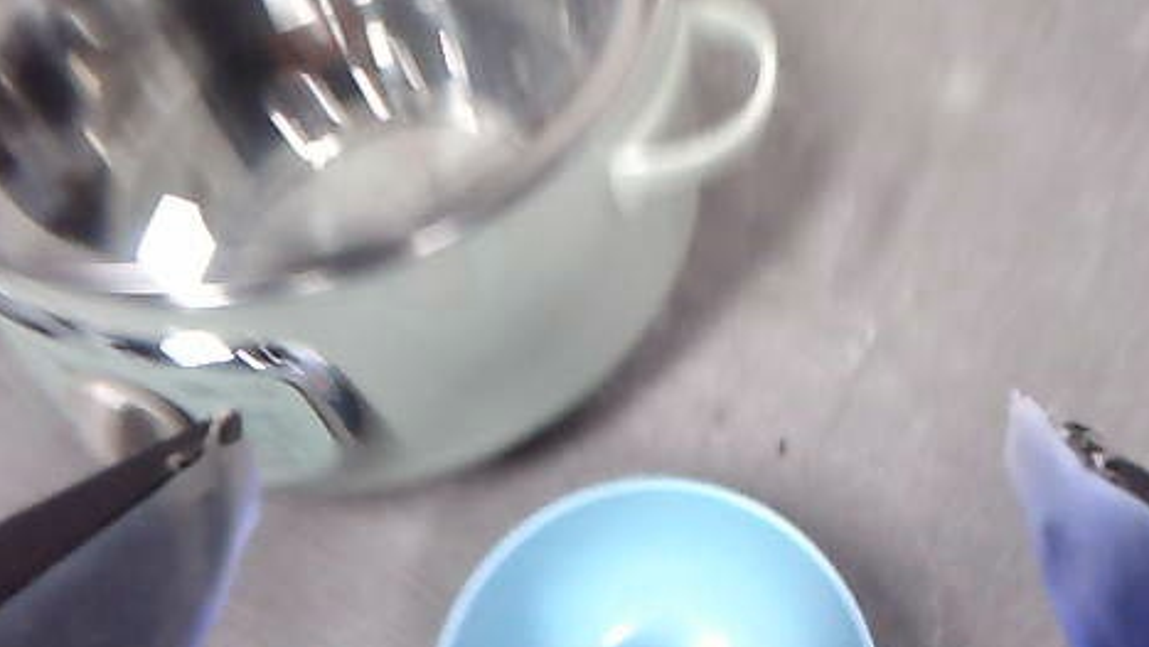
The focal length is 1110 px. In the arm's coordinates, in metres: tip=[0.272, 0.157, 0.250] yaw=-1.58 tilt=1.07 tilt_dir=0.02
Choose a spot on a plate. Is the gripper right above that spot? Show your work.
Plate: at (503, 626)
Going straight down, the gripper lands: below the picture
Error right in the picture ≈ -0.047 m
Error up in the picture ≈ 0.052 m
Picture right, in the arm's axes = (cos(yaw), sin(yaw)) = (cos(-1.58), sin(-1.58)) = (-0.009, -1.000)
Picture up, in the arm's axes = (-sin(yaw), cos(yaw)) = (1.000, -0.009)
Move = error right · picture right + error up · picture up = -0.047 · (-0.009, -1.000) + 0.052 · (1.000, -0.009) = (0.052, 0.047) m
New position = tip + move = (0.272, 0.157) + (0.052, 0.047) = (0.324, 0.204) m
Length of the move = √(0.052² + 0.047²) = 0.070 m
Lined up (within 0.02 m)? 0.070 ≥ 0.02, so no
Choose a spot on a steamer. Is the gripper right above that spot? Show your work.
Steamer: at (503, 308)
Going straight down, the gripper lands: below the picture
Error right in the picture ≈ -0.045 m
Error up in the picture ≈ 0.119 m
Picture right, in the arm's axes = (cos(yaw), sin(yaw)) = (cos(-1.58), sin(-1.58)) = (-0.009, -1.000)
Picture up, in the arm's axes = (-sin(yaw), cos(yaw)) = (1.000, -0.009)
Move = error right · picture right + error up · picture up = -0.045 · (-0.009, -1.000) + 0.119 · (1.000, -0.009) = (0.119, 0.044) m
New position = tip + move = (0.272, 0.157) + (0.119, 0.044) = (0.391, 0.201) m
Length of the move = √(0.119² + 0.044²) = 0.127 m
Lined up (within 0.02 m)? 0.127 ≥ 0.02, so no
